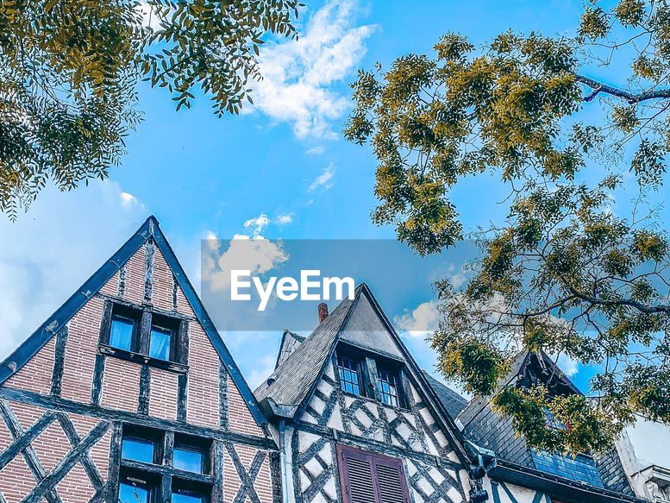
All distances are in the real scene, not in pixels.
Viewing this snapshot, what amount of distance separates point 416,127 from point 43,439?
7840 mm

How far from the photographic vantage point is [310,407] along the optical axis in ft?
45.2

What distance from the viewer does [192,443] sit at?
39.5 ft

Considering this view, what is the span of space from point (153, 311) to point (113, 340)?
0.94 meters

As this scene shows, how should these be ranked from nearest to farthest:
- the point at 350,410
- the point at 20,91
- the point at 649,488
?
the point at 20,91 → the point at 350,410 → the point at 649,488

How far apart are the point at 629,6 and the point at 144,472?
11158mm

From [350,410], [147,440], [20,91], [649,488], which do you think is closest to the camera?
[20,91]

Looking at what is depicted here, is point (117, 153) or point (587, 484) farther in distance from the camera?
point (587, 484)

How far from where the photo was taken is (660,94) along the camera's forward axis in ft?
39.4

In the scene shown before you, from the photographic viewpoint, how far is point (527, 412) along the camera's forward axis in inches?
490

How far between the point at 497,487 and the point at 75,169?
1005 cm

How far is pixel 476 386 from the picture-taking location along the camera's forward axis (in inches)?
503

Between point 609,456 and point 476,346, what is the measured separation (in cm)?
763

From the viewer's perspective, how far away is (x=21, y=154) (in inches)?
385

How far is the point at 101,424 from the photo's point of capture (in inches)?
442

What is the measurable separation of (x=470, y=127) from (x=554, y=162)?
1587mm

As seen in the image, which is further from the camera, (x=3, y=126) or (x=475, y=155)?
(x=475, y=155)

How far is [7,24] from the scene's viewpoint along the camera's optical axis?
8193 millimetres

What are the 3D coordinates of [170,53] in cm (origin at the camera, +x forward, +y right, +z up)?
(829, -176, 212)

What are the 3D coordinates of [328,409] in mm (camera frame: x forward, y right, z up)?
(14008, -107, -2963)

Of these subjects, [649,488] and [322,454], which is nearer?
[322,454]

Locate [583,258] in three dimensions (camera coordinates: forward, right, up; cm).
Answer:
(1288, 431, -12)

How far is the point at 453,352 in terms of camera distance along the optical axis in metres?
13.1
